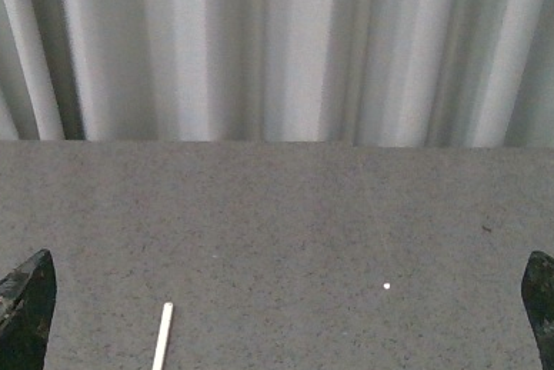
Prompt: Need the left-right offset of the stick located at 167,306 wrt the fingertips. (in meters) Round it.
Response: 0.06 to the left

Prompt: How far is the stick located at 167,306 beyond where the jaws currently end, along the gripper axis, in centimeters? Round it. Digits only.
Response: 26

